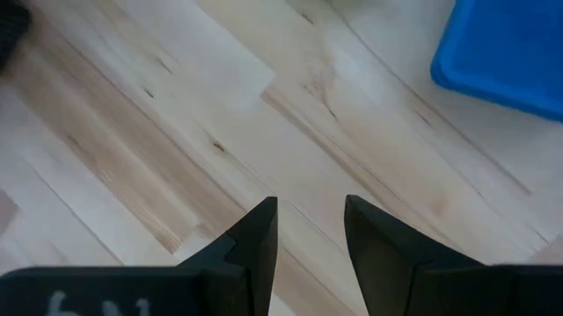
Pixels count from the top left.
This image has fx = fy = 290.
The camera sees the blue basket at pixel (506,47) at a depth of 18.6cm.
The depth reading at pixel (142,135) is 25.2cm.
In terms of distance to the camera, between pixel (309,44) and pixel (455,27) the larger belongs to pixel (309,44).
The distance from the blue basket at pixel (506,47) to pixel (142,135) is 28.4cm.
